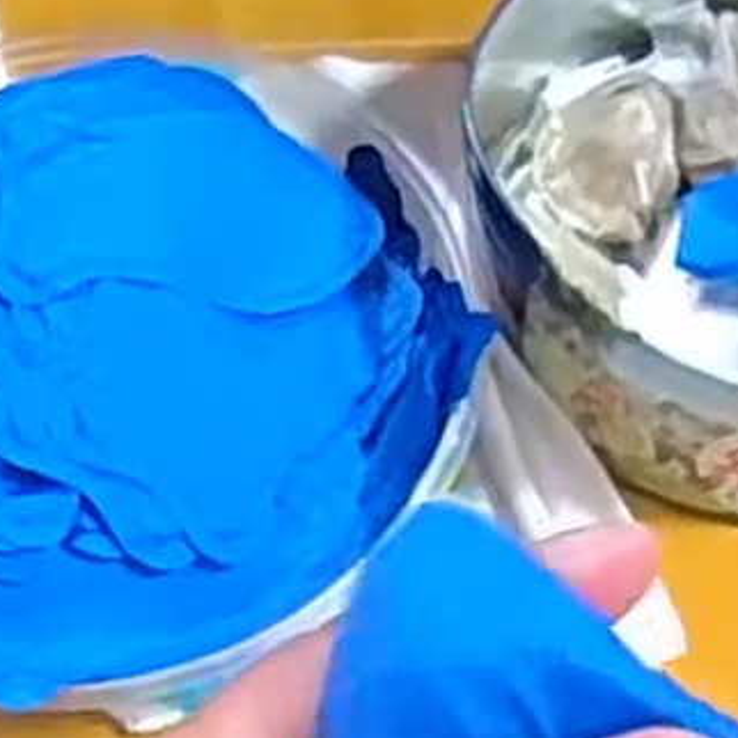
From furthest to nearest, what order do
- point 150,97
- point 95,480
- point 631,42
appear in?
point 631,42 > point 150,97 > point 95,480

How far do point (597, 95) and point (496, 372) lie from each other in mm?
109

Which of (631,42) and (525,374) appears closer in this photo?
(525,374)

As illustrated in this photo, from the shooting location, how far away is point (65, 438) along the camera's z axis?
472 millimetres

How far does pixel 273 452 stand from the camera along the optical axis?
49.6 cm

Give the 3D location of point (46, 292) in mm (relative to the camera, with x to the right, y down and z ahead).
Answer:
(-90, -21, 489)

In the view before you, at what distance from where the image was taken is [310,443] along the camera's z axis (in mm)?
503

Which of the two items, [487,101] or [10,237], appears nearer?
[10,237]

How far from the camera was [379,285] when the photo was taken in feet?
1.766

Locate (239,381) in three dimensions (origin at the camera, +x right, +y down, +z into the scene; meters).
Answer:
(-0.037, 0.004, 0.500)

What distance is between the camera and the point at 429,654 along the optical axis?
0.239m

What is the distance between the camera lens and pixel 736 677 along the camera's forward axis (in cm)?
49.0

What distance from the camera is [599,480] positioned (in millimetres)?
508

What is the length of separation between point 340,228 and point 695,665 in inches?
6.64

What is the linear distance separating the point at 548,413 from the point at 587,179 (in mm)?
83

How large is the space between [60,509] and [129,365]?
4.6 centimetres

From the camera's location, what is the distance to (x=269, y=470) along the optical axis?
49.3 centimetres

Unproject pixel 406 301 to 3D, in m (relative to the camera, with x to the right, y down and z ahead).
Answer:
(0.012, -0.021, 0.538)

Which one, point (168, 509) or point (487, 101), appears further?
point (487, 101)

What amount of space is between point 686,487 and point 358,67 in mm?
192

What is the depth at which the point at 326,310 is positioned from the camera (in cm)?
52.3

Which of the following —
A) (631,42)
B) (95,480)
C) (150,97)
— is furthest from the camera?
(631,42)

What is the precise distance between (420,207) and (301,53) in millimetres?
98
